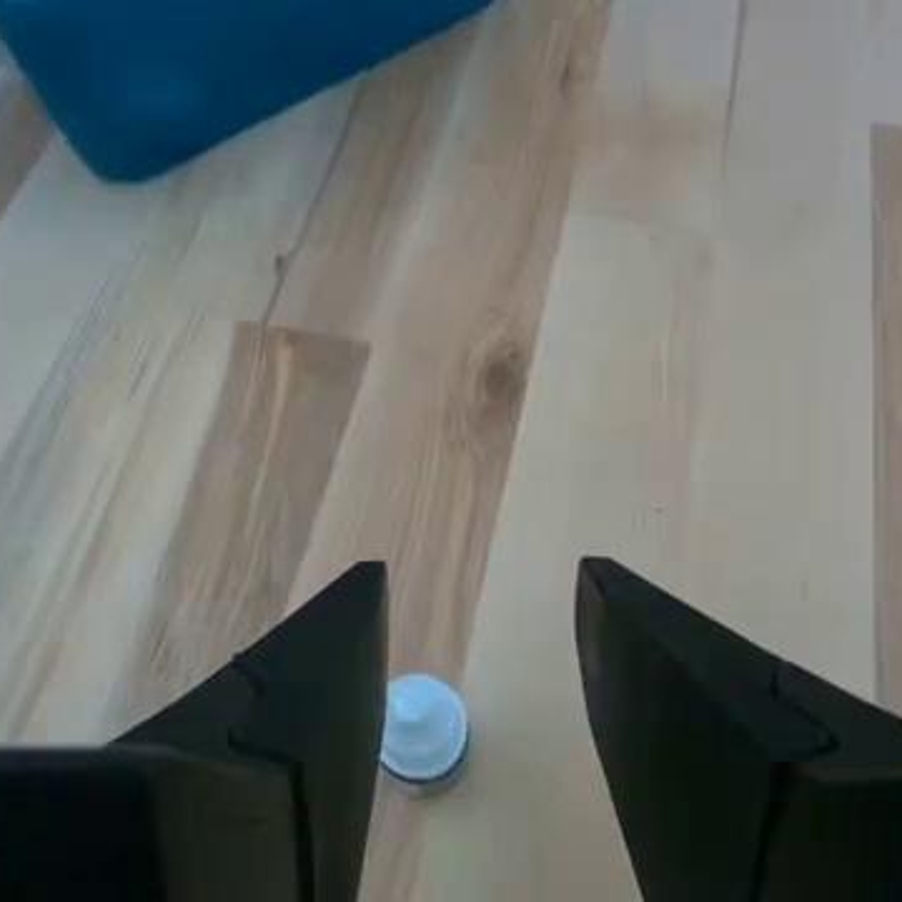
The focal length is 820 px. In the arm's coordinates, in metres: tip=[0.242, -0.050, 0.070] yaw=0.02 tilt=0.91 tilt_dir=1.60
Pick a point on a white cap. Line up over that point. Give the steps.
White cap: at (422, 735)
Where the gripper would land: (466, 738)
Error right in the picture: about -0.009 m
Error up in the picture: about -0.005 m
Picture right, in the arm's axes = (cos(yaw), sin(yaw)) = (cos(0.02), sin(0.02)) = (1.000, 0.020)
Picture up, in the arm's axes = (-sin(yaw), cos(yaw)) = (-0.020, 1.000)
Move = error right * picture right + error up * picture up = -0.009 * (1.000, 0.020) + (-0.005) * (-0.020, 1.000) = (-0.009, -0.005) m
Goal = tip + move = (0.242, -0.050) + (-0.009, -0.005) = (0.233, -0.055) m
Length of the move = sqrt((-0.009)^2 + (-0.005)^2) = 0.010 m
Lined up before the move (within 0.02 m)? 0.010 < 0.02, so yes
